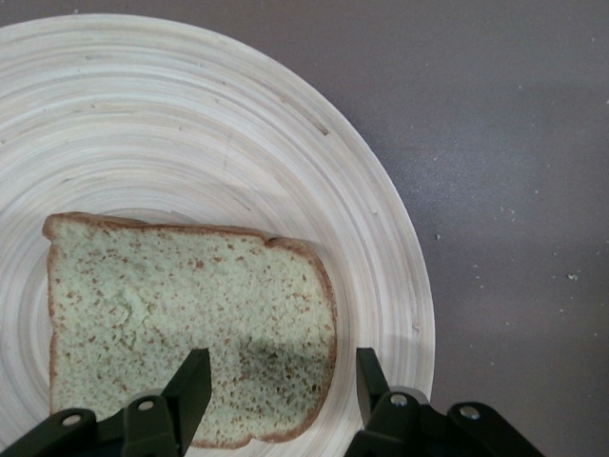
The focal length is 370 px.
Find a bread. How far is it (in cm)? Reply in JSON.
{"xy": [143, 292], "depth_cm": 17.9}
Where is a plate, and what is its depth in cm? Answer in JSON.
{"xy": [145, 118], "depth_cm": 17.5}
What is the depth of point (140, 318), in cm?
18.0
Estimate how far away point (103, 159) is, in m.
0.181
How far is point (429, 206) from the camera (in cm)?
21.0
